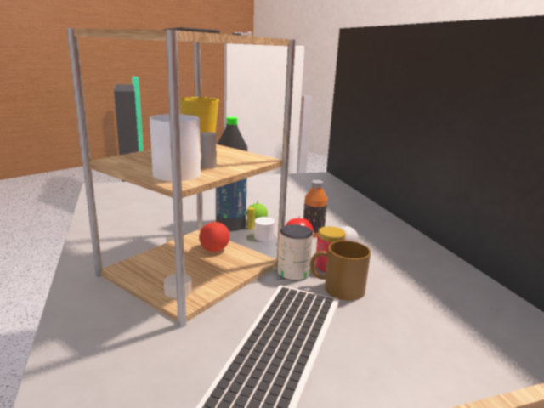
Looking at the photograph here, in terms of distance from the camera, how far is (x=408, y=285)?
37.28 inches

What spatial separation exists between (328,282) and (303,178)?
0.84 metres

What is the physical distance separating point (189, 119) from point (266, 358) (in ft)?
1.46

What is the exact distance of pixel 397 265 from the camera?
1.03 metres

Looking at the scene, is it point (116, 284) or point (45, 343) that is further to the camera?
point (116, 284)

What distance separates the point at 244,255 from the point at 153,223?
0.34 metres

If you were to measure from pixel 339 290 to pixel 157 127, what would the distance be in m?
0.48

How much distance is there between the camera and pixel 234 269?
95.4 cm

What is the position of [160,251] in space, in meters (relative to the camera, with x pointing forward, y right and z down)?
(1.020, -0.272, 0.115)

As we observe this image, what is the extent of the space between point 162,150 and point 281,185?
0.982ft

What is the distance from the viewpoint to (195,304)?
2.678 ft

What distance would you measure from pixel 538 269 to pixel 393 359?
0.40m

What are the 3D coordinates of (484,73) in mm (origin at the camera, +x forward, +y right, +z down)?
(972, 493, -303)

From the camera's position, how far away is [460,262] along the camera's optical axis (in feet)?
3.49

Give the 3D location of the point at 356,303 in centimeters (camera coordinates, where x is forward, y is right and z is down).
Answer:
(86.7, 17.5, 20.7)

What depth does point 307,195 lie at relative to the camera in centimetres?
114.7

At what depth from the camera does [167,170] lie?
734 millimetres

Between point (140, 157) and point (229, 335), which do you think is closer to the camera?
point (229, 335)

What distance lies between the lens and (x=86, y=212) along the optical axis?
125.9cm

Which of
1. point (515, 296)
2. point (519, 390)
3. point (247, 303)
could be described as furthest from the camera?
point (515, 296)

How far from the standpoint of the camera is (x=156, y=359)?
0.69m

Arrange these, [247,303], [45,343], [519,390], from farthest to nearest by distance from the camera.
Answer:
1. [247,303]
2. [45,343]
3. [519,390]
